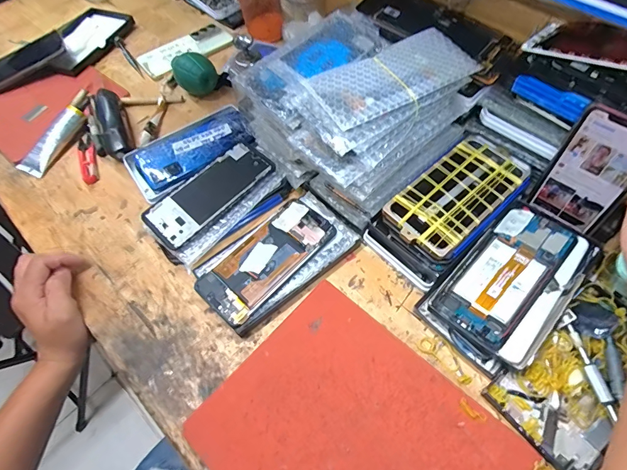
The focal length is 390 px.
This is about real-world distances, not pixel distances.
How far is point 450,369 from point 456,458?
7.5 cm

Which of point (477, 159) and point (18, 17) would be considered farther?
point (18, 17)

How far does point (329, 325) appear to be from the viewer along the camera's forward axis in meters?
0.401

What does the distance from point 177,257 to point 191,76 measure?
11.47 inches

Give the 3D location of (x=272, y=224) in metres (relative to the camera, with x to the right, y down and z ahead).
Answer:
(-0.047, -0.013, 0.445)

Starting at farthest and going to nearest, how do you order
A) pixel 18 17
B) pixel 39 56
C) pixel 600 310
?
pixel 18 17 → pixel 39 56 → pixel 600 310

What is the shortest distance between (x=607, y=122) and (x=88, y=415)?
119.0cm

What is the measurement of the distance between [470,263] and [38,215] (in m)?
0.525

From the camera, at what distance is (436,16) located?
451 mm

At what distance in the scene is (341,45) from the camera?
433 mm

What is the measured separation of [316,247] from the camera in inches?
17.04

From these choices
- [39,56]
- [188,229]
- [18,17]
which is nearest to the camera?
[188,229]

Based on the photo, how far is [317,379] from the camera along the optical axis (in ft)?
1.230

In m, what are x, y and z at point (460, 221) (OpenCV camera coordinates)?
(0.155, -0.014, 0.402)

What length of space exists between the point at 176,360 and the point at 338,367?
16.3cm

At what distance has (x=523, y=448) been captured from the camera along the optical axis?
1.078 feet

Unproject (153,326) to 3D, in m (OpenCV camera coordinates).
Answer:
(-0.170, 0.097, 0.416)

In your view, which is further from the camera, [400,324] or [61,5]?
[61,5]

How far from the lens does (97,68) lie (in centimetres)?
65.2

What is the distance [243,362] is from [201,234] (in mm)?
153

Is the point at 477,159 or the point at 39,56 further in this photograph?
the point at 39,56

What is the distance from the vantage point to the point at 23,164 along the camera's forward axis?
0.531 metres

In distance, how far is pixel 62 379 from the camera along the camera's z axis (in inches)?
16.36
